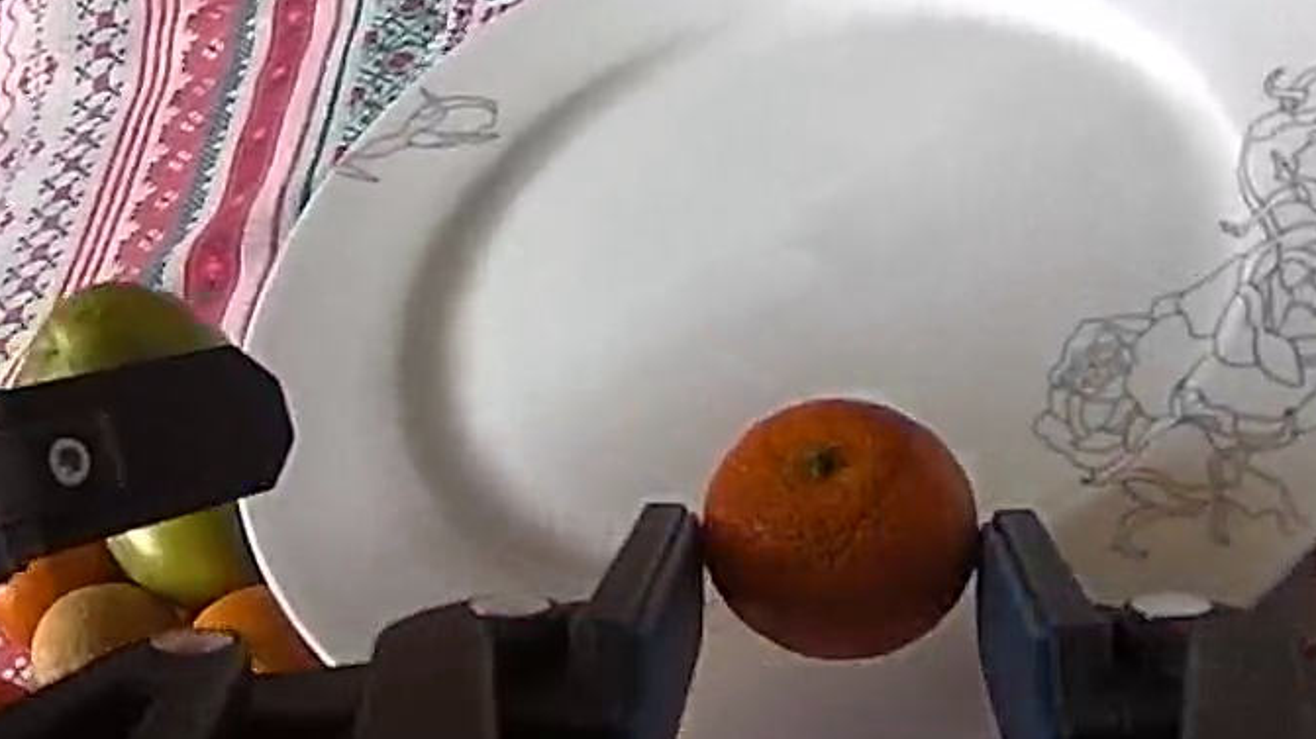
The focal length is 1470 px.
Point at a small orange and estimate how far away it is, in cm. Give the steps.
Position in the image: (836, 522)
Edge pixels: (839, 400), (839, 659)
Apparent size = 659 − 400 = 259 px
True size ≈ 2.5 cm
Depth = focal length × true size ÷ apparent size = 1470 × 2.5 ÷ 259 = 14.2 cm
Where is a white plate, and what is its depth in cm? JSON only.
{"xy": [1054, 167], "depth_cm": 24.9}
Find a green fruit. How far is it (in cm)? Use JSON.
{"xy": [204, 557], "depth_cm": 21.9}
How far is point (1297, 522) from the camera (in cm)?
17.3
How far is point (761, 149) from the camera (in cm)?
27.1
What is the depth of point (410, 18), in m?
0.35
